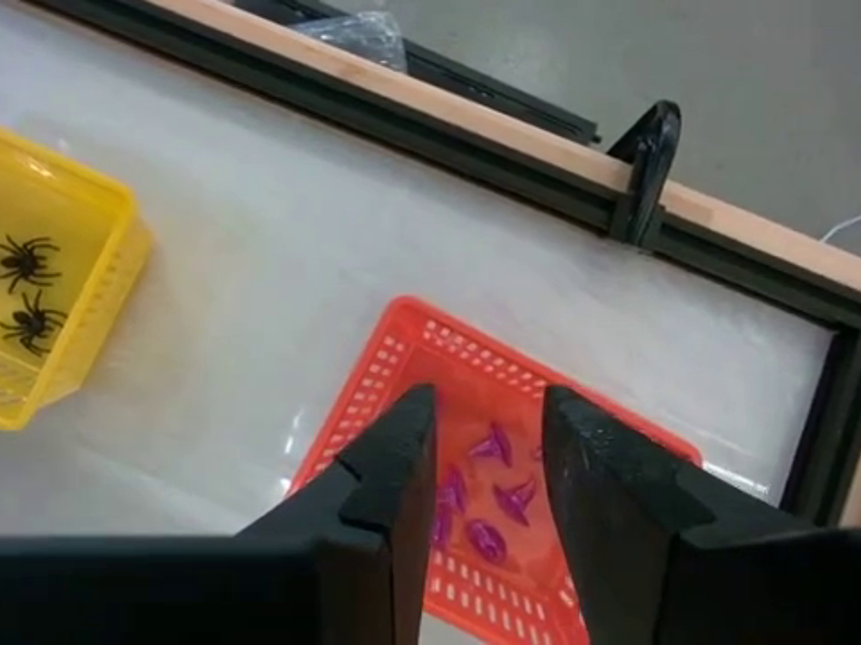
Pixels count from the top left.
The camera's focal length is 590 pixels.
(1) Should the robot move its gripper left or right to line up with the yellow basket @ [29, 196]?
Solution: Left.
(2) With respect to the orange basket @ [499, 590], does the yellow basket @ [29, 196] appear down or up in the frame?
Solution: Up.
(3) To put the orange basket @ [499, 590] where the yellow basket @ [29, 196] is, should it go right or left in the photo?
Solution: Left.
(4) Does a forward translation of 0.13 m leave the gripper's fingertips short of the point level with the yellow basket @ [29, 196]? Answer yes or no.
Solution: Yes.
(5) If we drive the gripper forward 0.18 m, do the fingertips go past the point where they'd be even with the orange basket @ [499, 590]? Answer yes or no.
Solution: Yes.
